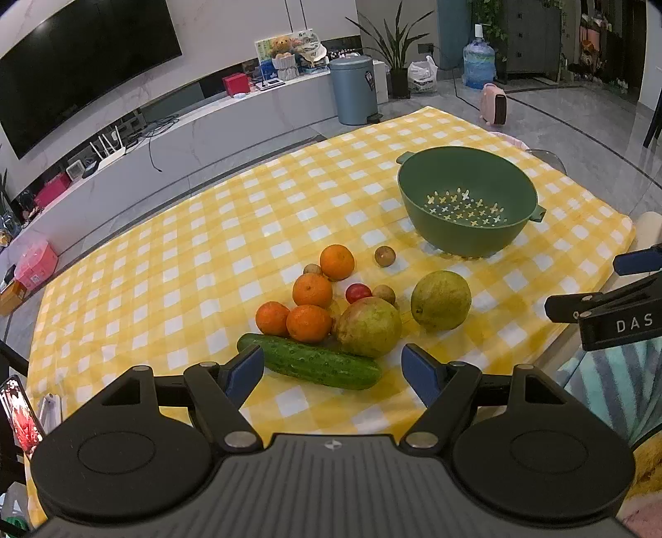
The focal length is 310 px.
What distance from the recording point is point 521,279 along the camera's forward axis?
0.349 m

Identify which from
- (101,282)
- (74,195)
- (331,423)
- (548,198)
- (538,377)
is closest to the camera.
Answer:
(538,377)

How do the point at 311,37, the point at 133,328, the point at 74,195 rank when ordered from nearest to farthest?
the point at 133,328 → the point at 74,195 → the point at 311,37

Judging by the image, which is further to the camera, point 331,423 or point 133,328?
point 133,328

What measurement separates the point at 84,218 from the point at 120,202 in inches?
10.56

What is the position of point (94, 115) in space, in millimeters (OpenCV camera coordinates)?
(-1409, -958, 1233)

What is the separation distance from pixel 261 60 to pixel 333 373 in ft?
6.412

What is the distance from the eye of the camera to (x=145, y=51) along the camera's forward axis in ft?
3.625

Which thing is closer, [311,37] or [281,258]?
[281,258]

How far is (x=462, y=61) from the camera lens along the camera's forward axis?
6.861 ft

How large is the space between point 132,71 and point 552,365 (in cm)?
203.9

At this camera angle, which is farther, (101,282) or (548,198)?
(101,282)

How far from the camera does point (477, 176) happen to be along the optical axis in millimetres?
437

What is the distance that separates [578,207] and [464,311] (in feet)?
1.208

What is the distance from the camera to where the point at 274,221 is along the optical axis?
1.647 feet

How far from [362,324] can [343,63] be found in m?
1.634

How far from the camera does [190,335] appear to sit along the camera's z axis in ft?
1.232

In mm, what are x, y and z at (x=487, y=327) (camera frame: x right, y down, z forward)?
(177, 58, 319)

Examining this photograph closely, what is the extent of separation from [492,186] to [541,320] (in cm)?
22.9

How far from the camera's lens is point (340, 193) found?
0.520m

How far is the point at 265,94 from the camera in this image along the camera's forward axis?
1500 mm

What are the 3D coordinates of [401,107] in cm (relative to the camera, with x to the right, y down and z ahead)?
(45.8, -112.2, 178.8)

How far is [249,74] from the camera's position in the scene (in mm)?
1621
